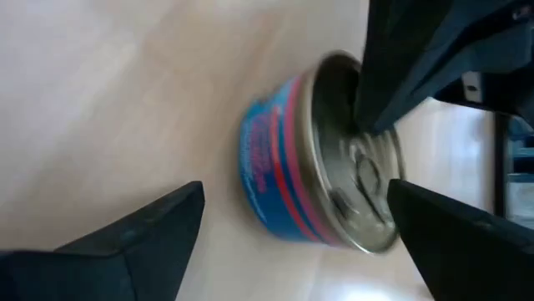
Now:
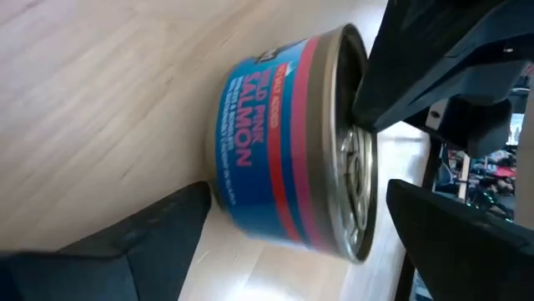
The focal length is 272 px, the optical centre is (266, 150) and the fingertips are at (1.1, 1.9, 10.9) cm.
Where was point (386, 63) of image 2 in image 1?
[375, 72]
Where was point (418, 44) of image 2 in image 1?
[401, 45]
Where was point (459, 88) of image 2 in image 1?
[466, 66]
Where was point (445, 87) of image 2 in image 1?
[446, 72]
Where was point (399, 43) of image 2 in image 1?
[386, 49]
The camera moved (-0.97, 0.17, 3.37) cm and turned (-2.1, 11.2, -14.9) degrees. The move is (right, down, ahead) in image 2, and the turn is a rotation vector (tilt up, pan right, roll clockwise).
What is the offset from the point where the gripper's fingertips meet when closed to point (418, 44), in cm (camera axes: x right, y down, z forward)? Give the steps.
Same point in image 1: (401, 45)
Lens distortion: small
With the camera's turn undone = (401, 45) rotated by (2.1, -11.2, 14.9) degrees = (363, 72)
Parallax in x = 363 - 418 = -55 px
Pixels from centre = 363 - 266 = 97 px
Depth = (focal length * move right - pixels from centre * move ahead) / parallax = (272 * (-0.97) - 97 * 3.37) / (-55) = (-263.84 - 326.89) / (-55) = -590.73 / (-55) = 10.7 cm
Right of the camera = (x - centre x) * depth / focal length = (418 - 266) * 10.7 / 272 = 6.0 cm
Down from the camera = (y - centre y) * depth / focal length = (44 - 150) * 10.7 / 272 = -4.2 cm
From the fingertips = (right, down, depth) - fingertips = (6.0, -4.2, 10.7) - (1.1, 1.9, 10.9) = (4.9, -6.1, -0.2) cm
If I closed now, would that point be between the fingertips? no
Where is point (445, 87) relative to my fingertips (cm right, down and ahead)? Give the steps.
Same point in image 1: (446, 72)
Lens distortion: small
With the camera's turn undone = (446, 72) rotated by (2.1, -11.2, 14.9) degrees = (392, 108)
Parallax in x = 392 - 445 = -53 px
Pixels from centre = 392 - 266 = 126 px
Depth = (focal length * move right - pixels from centre * move ahead) / parallax = (272 * (-0.97) - 126 * 3.37) / (-53) = (-263.84 - 424.62) / (-53) = -688.46 / (-53) = 13.0 cm
Right of the camera = (x - centre x) * depth / focal length = (445 - 266) * 13.0 / 272 = 8.6 cm
Down from the camera = (y - centre y) * depth / focal length = (87 - 150) * 13.0 / 272 = -3.0 cm
From the fingertips = (right, down, depth) - fingertips = (8.6, -3.0, 13.0) - (1.1, 1.9, 10.9) = (7.5, -4.9, 2.1) cm
If I closed now, would that point be between the fingertips? no
